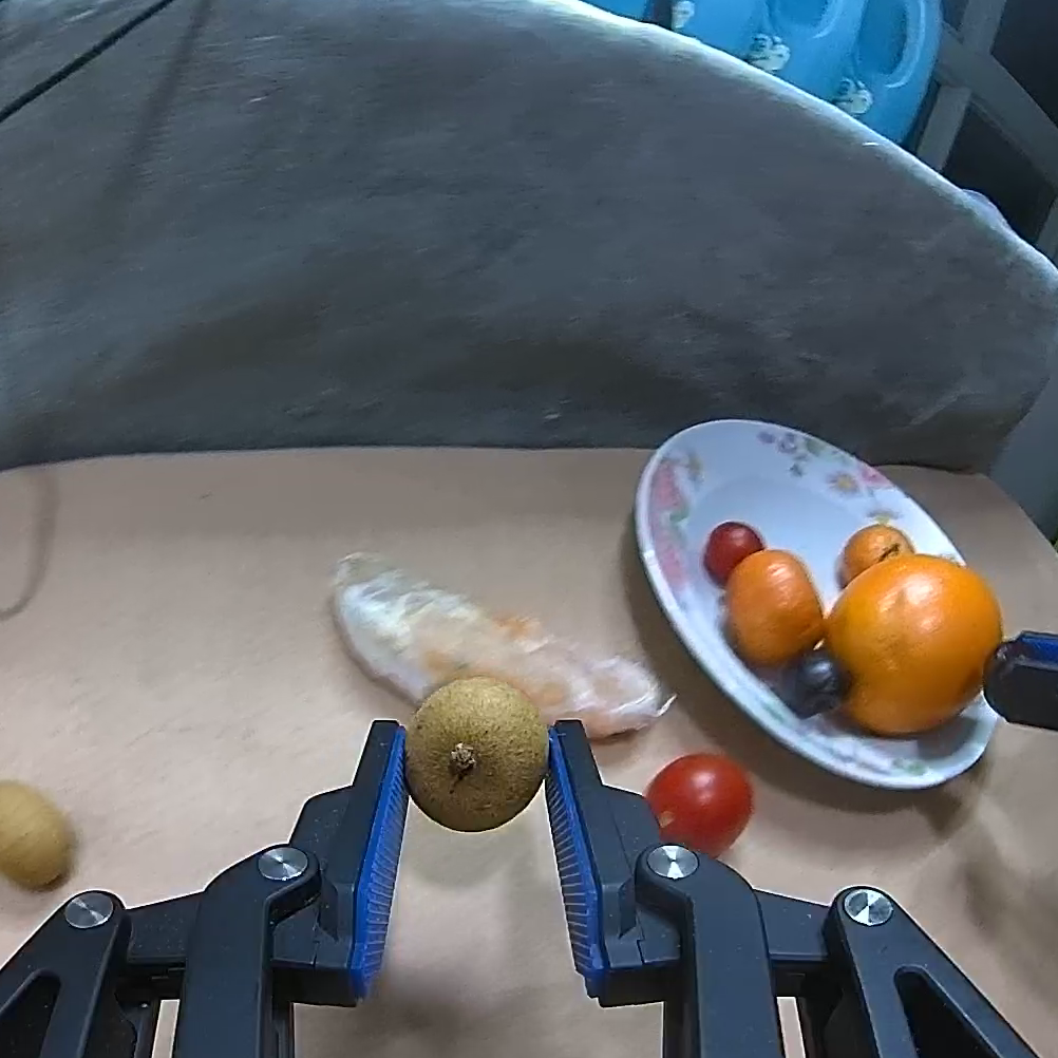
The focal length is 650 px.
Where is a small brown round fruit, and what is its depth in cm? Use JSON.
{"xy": [480, 736], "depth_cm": 10.5}
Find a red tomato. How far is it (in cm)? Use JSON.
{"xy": [698, 797], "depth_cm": 15.5}
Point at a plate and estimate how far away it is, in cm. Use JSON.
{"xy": [804, 493], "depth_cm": 27.4}
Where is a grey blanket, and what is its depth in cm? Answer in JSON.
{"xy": [340, 202], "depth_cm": 18.1}
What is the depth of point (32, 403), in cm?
19.6
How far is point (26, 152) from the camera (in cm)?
13.2
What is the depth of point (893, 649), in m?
0.177
